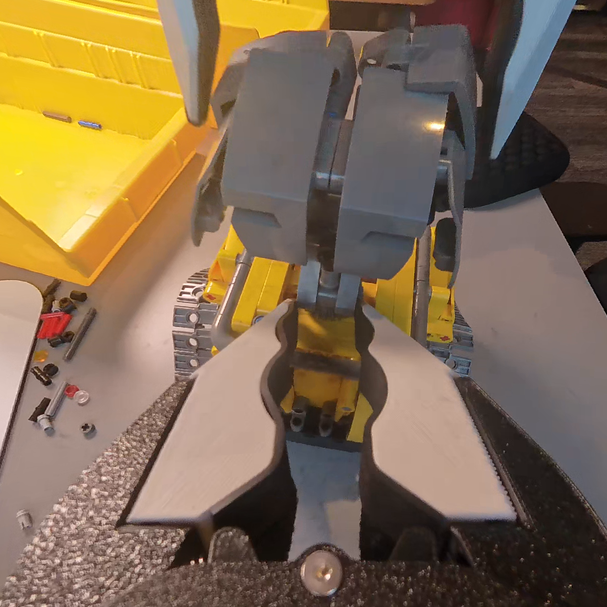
From the lens, point <489, 367> is about 25.8 centimeters away.
From the lens, point <427, 471> is about 6.6 centimeters away.
From the lens, point <93, 36> is about 35.9 centimeters away.
